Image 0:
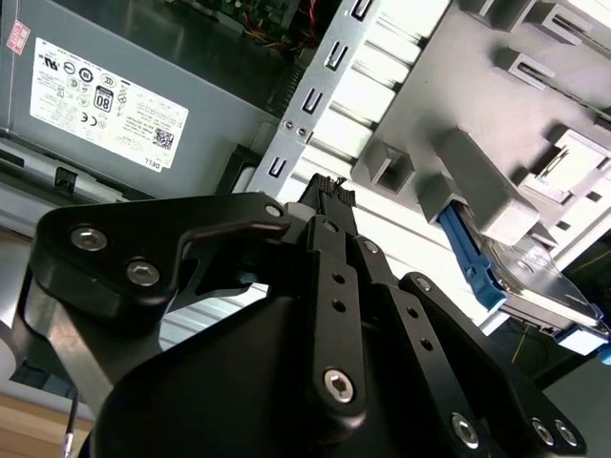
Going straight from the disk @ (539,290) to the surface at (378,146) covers 17.7 centimetres.
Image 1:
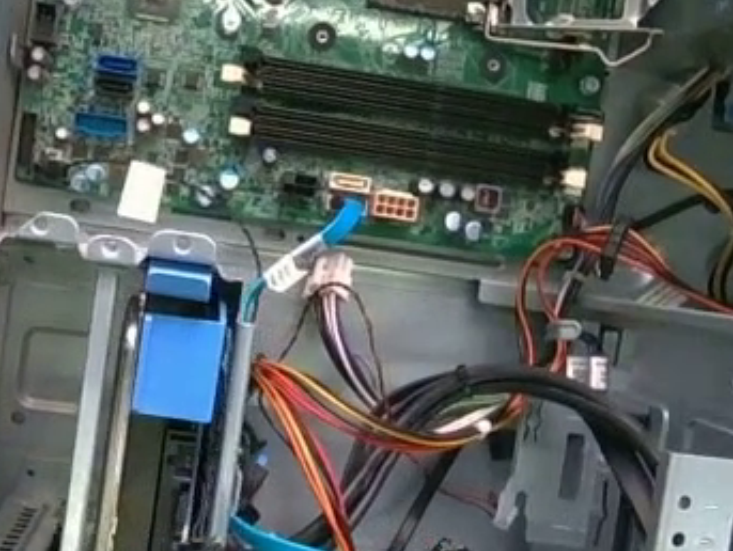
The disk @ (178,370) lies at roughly 21.8 centimetres from the camera.
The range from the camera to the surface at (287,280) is 31.8 centimetres.
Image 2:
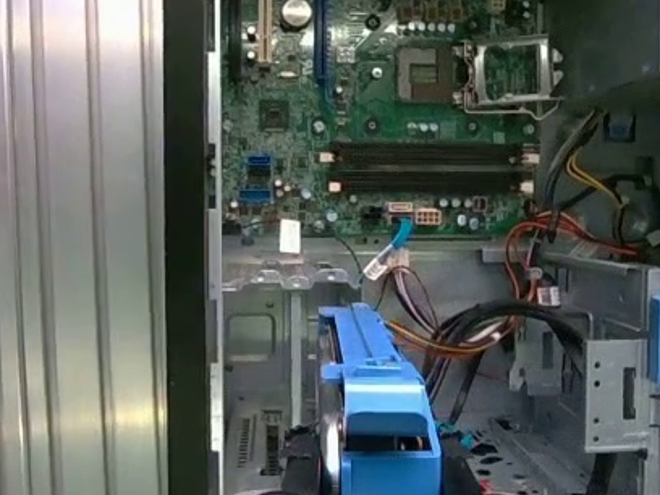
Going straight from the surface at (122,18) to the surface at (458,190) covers 27.7 centimetres.
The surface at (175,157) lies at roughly 30.3 centimetres from the camera.
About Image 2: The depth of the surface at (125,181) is 46.9 centimetres.
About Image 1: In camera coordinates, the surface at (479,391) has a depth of 33.6 centimetres.
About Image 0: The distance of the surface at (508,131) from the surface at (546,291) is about 15.1 centimetres.
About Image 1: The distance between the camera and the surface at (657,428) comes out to 30.7 centimetres.
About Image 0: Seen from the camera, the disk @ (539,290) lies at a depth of 26.6 centimetres.
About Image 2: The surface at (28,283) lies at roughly 46.9 centimetres from the camera.
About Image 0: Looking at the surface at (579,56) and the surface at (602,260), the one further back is the surface at (602,260).
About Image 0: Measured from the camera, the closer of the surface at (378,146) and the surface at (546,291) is the surface at (546,291).
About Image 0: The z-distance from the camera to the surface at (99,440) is 4.9 centimetres.
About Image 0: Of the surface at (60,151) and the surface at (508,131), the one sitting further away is the surface at (508,131).
